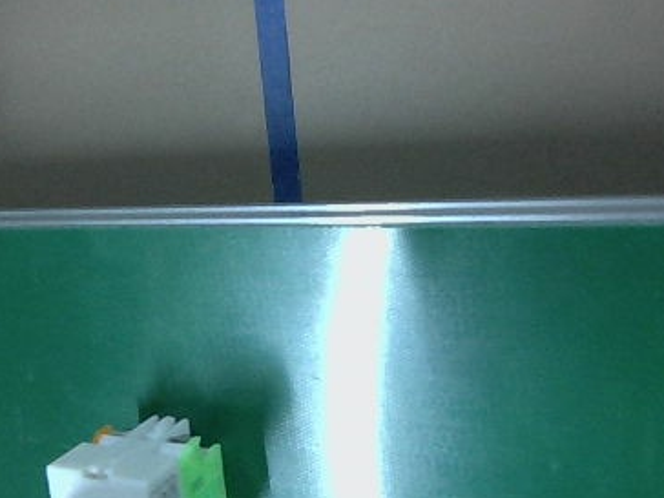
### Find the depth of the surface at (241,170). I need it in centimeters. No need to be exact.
~27 centimeters

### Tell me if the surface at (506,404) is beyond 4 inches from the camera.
yes

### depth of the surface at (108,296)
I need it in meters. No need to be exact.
~0.22 meters

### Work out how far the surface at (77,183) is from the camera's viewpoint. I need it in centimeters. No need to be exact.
~30 centimeters

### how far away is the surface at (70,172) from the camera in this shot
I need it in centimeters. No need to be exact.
~30 centimeters

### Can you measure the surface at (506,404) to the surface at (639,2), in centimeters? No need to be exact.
~11 centimeters

